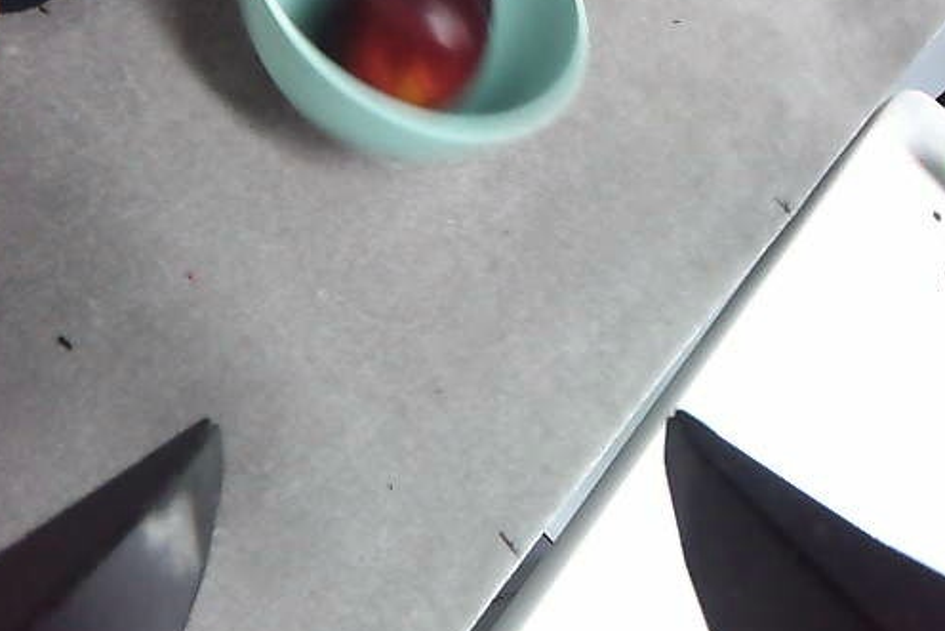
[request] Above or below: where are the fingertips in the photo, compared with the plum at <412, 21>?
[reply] The fingertips appear below the plum at <412, 21> in the photo.
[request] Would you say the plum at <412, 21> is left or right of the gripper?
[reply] Confirmed: left.
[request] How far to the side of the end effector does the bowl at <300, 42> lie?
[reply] 4.6 cm to the left, roughly.
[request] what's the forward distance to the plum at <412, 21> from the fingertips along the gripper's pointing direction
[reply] 19.3 cm or so.
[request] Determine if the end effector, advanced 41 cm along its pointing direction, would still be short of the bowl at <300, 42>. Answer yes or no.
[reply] No.
